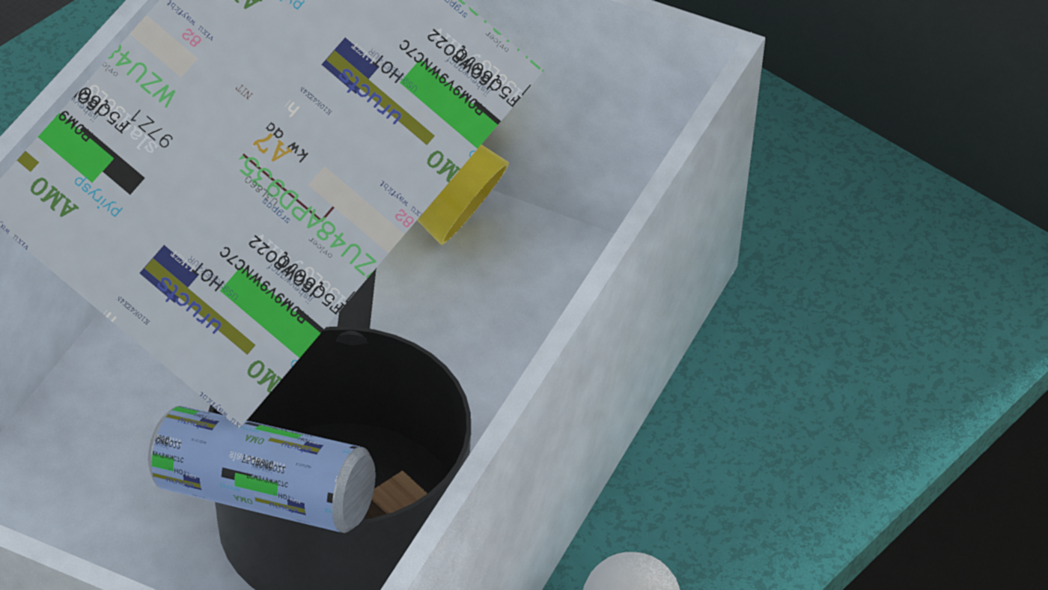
1. Estimate depth: the spot at pixel 527,201. Report lengths in meters. Number only.
2.01
2. How far off is the can located at 262,469 from whoever took this picture, in meters? Number only.
1.63
3. Check: the spot at pixel 270,423 nearer than 1 m to camera?
no
4. What distance is there between the spot at pixel 527,201 and the can located at 262,469, in meters? Number only.
0.45
5. Estimate the real-world distance between the spot at pixel 1,194 and the spot at pixel 801,132. Report lengths in meters. Number only.
0.69
6. Work out how far the spot at pixel 801,132 is from the camera's viewpoint. Report lengths in meters. Number only.
2.08
7. Is it the case that the spot at pixel 858,210 is closer to the camera than the spot at pixel 1,194?
no
8. Based on this photo, what's the distance between the spot at pixel 270,423 and the spot at pixel 532,284, in meters? Number only.
0.24
